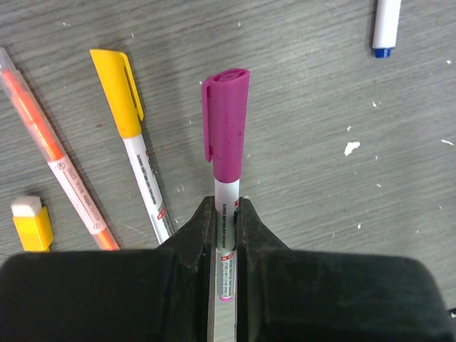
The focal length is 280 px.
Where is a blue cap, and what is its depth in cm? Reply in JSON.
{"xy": [380, 53], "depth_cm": 13.9}
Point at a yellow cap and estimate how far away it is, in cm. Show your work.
Location: (112, 68)
Edges: (107, 50), (137, 134)
Apparent size = √((137 - 107)² + (134 - 50)²) = 89 px
Physical size ≈ 4.0 cm
Distance = focal length × physical size / apparent size = 280 × 4.0 / 89 = 12.6 cm
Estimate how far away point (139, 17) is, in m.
0.126
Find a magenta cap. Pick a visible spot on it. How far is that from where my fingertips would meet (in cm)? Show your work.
Where the fingertips would meet: pixel (224, 204), depth ≈ 14.9 cm
Magenta cap: pixel (225, 89), depth ≈ 8.2 cm
Ahead = object depth - fingertip depth = 8.2 - 14.9 = -6.7 cm
Right of the fingertips ≈ 0.1 cm
Down from the fingertips ≈ -4.1 cm
Distance = √(ahead² + right² + down²) = √((-6.7)² + 0.1² + (-4.1)²) = 7.9 cm
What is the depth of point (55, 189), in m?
0.156
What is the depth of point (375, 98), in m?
0.156
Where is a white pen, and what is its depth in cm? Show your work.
Location: (380, 35)
Edges: (375, 27), (397, 30)
Apparent size = √((397 - 375)² + (30 - 27)²) = 22 px
Physical size ≈ 1.0 cm
Distance = focal length × physical size / apparent size = 280 × 1.0 / 22 = 12.7 cm
